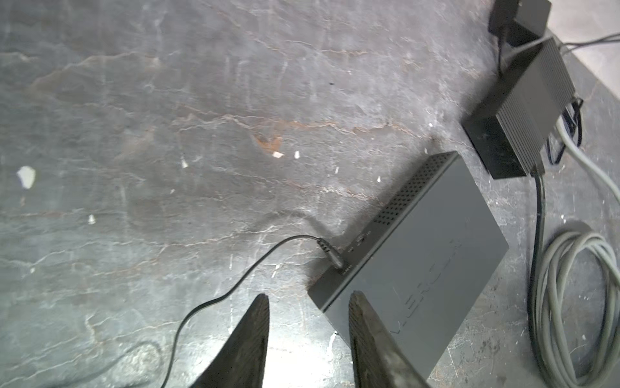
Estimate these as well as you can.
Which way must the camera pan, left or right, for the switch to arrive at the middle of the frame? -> Right.
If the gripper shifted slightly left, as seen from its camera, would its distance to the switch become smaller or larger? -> Larger.
